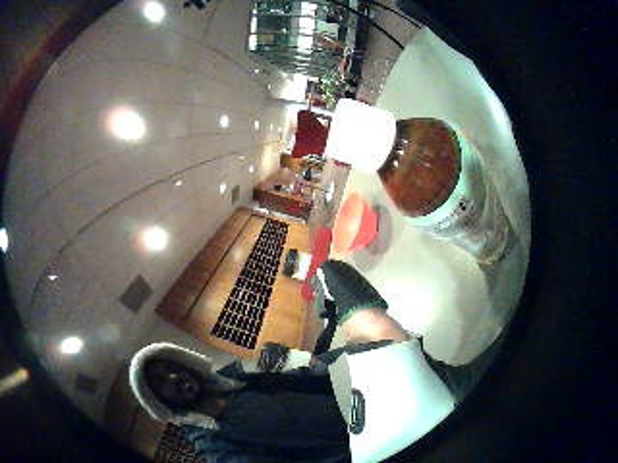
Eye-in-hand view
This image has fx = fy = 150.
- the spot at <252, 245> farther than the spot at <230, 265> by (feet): 2.0
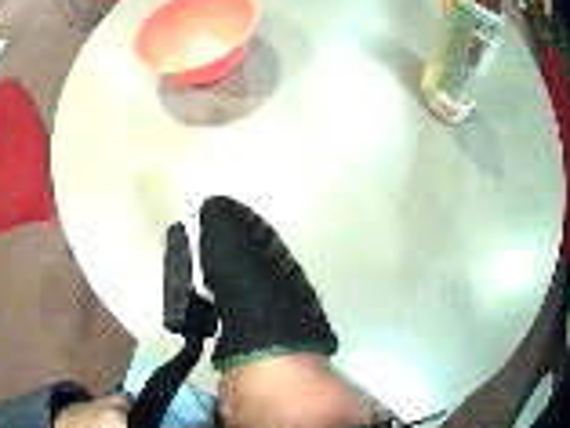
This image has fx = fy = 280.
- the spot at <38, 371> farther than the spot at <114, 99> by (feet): 1.7
